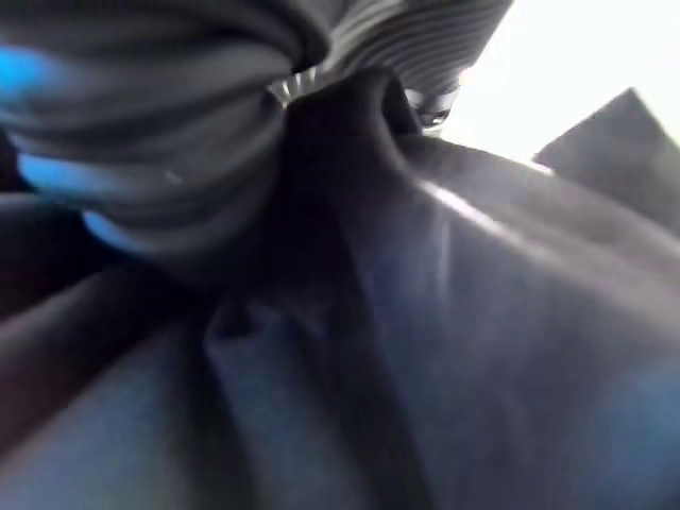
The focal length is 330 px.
**Question:** The spot at pixel <352, 45> — depth in cm? Roughly is fine. Leave out the unit.
**Answer:** 13

**Question:** How far is the spot at pixel <172, 238> from me, looking through this camera in cm? Roughly is fine. Leave out the unit.
**Answer:** 6

**Question:** Kindly provide the distance between the spot at pixel <640, 275> and the spot at pixel <352, 45>. Use cm. Roughly is fine. Leave out the unit.
**Answer:** 12

**Question:** depth from camera for the spot at pixel <396, 34>
Use cm. Roughly is fine. Leave out the unit.
**Answer:** 13

**Question:** Find the distance between the spot at pixel <566, 215> and the camera. Use cm. Roughly is fine. Leave out the unit.
**Answer:** 7

**Question:** The spot at pixel <390, 74> — depth in cm? Roughly is fine. Leave out the unit.
**Answer:** 10

**Question:** How far does the camera sit from the spot at pixel <448, 272> in cm? Roughly is fine. Leave out the unit.
**Answer:** 6

